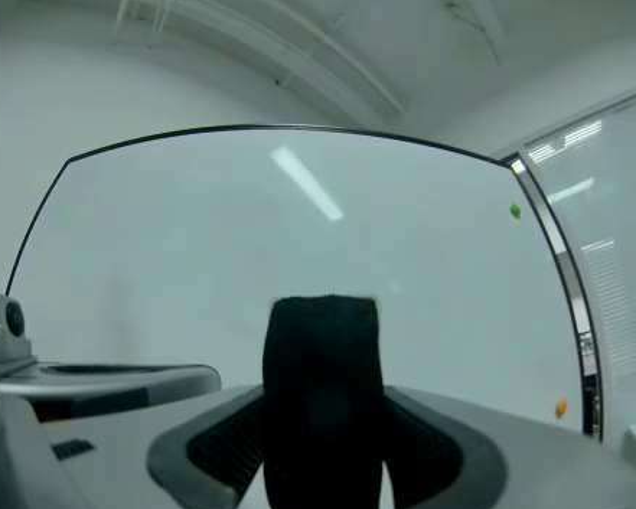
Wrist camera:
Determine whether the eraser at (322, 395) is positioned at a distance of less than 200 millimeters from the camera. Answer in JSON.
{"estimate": true}
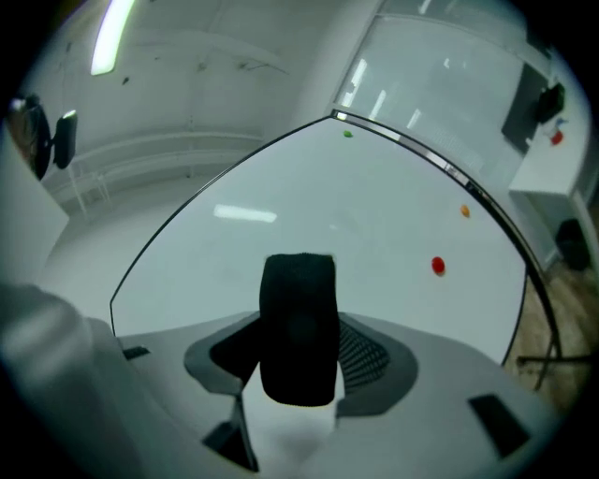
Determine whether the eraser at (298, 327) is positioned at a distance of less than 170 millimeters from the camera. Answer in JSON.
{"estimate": true}
